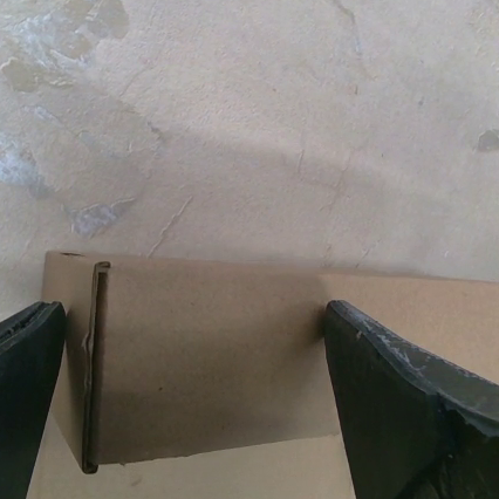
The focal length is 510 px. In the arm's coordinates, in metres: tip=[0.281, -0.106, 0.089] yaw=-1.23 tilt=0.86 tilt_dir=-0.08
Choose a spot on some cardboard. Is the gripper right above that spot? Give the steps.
Cardboard: at (196, 375)
Spot straight below the gripper: (193, 313)
Offset right in the picture ≈ -0.005 m
Offset up in the picture ≈ -0.013 m
Picture right, in the arm's axes = (cos(yaw), sin(yaw)) = (cos(-1.23), sin(-1.23)) = (0.334, -0.942)
Picture up, in the arm's axes = (-sin(yaw), cos(yaw)) = (0.942, 0.334)
Move = offset right × picture right + offset up × picture up = -0.005 × (0.334, -0.942) + (-0.013) × (0.942, 0.334) = (-0.014, 0.000) m
New position = tip + move = (0.281, -0.106) + (-0.014, 0.000) = (0.267, -0.106) m
Distance to move = √((-0.014)² + 0.000²) = 0.014 m
Lined up (within 0.02 m)? 0.014 < 0.02, so yes
